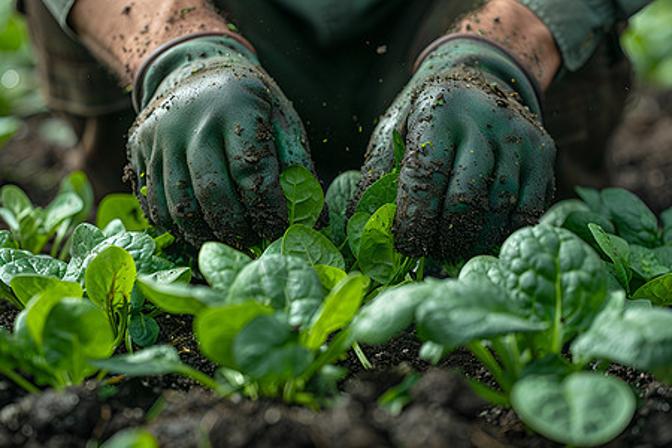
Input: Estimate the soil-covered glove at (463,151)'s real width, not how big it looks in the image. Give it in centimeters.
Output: 10.9 cm.
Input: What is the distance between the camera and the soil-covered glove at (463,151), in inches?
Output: 22.7 in.
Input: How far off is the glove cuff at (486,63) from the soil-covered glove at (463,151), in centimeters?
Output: 12.7 cm.
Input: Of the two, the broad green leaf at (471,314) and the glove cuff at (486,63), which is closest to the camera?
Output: The broad green leaf.
